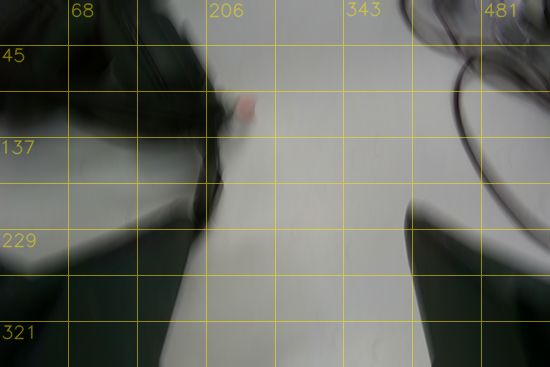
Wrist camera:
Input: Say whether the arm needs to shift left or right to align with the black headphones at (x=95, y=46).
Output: Left
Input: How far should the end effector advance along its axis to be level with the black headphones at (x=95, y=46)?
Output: 0.105 m
